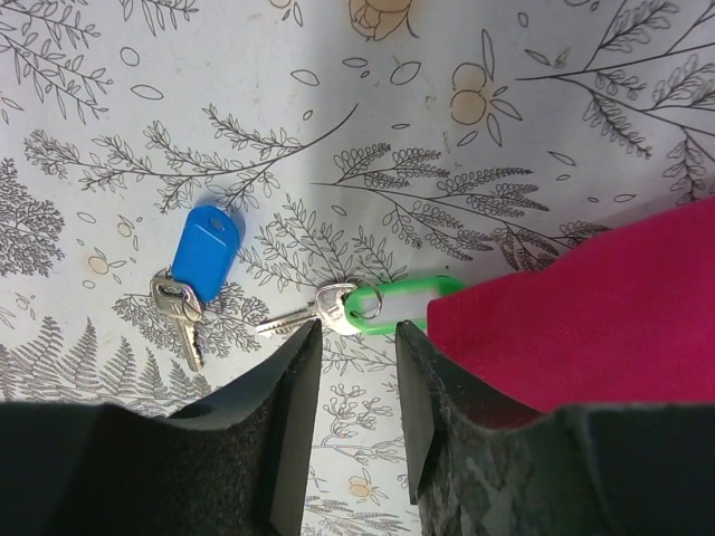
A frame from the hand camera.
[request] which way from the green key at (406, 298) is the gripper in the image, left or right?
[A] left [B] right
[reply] A
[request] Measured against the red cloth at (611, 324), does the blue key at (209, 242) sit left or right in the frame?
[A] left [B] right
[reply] A
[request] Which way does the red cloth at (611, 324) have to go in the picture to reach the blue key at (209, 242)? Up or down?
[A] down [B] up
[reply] B
